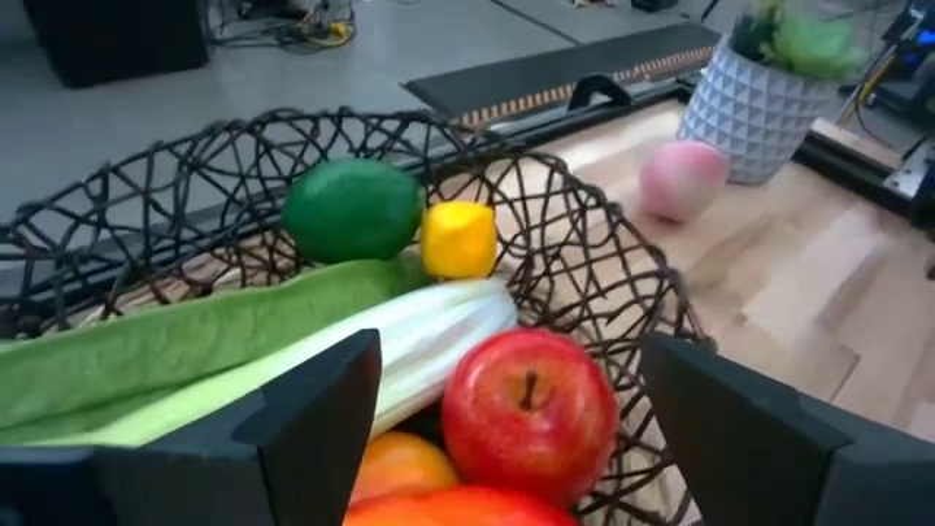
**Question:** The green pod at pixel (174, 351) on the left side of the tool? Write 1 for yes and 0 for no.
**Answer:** 1

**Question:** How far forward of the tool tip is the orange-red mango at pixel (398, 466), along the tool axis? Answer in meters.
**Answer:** 0.065 m in the pointing direction.

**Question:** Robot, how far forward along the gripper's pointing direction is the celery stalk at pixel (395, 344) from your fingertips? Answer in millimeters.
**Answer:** Around 109 mm to go.

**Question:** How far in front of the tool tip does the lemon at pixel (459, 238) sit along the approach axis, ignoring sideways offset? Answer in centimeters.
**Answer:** It's 16.9 cm.

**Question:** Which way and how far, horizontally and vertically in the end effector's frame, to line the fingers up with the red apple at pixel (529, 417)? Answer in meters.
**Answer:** The sideways and vertical offset from the gripper's axis to the red apple at pixel (529, 417) is 0.014 m to the right and 0.073 m down.

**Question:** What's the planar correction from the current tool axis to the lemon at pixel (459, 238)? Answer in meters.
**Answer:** The sideways and vertical offset from the gripper's axis to the lemon at pixel (459, 238) is 0.018 m to the left and 0.023 m down.

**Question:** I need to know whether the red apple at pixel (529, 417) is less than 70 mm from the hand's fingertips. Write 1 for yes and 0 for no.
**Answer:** 0

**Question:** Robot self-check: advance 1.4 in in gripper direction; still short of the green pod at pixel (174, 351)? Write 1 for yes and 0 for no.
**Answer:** 1

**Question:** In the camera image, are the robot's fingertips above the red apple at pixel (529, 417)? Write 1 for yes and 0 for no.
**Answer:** 1.

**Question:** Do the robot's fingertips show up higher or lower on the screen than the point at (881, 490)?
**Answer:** In the shot, the robot's fingertips appear higher than the point at (881, 490).

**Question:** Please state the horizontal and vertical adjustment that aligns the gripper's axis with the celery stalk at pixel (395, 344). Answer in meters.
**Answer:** Move 0.048 m to the left and 0.060 m down.

